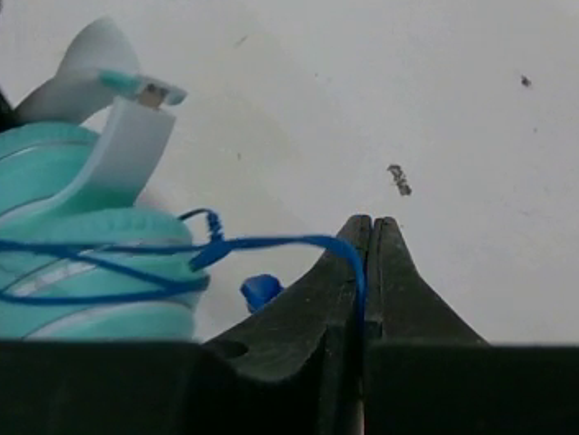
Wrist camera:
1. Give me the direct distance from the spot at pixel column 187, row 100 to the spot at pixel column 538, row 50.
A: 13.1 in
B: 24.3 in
A: 13.1 in
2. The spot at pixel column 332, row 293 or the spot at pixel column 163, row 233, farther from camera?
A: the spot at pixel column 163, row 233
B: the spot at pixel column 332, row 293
A: the spot at pixel column 163, row 233
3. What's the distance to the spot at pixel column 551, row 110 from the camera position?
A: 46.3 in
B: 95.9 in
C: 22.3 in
C: 22.3 in
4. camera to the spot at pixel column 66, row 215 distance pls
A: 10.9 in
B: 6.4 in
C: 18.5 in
A: 10.9 in
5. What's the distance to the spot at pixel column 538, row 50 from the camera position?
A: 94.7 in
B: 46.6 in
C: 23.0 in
C: 23.0 in
